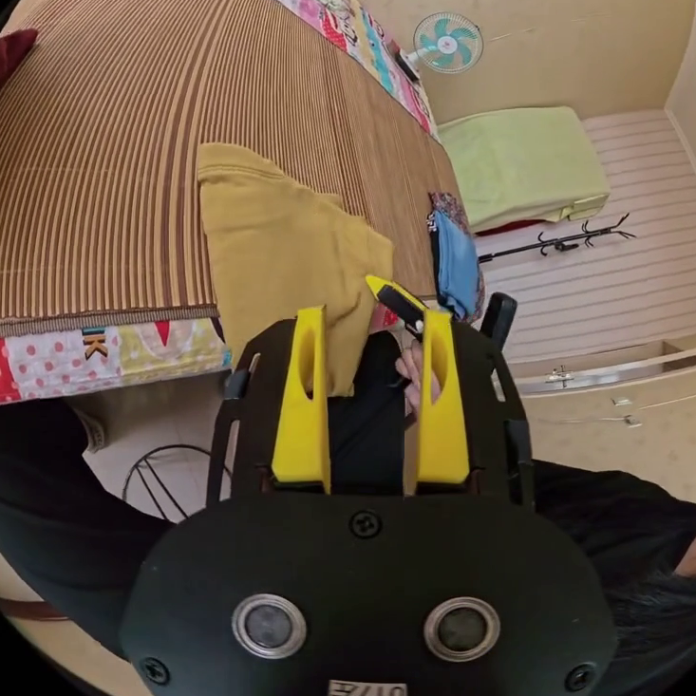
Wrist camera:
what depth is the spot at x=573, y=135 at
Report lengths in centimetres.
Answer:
about 135.6 centimetres
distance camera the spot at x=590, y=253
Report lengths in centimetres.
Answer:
about 189.3 centimetres
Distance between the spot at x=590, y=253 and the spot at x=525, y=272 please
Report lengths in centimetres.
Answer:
about 75.4 centimetres
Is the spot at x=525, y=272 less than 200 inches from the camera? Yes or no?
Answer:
yes
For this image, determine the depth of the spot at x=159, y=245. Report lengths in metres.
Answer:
about 0.283 metres
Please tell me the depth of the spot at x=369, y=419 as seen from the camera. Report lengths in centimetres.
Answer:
about 64.3 centimetres
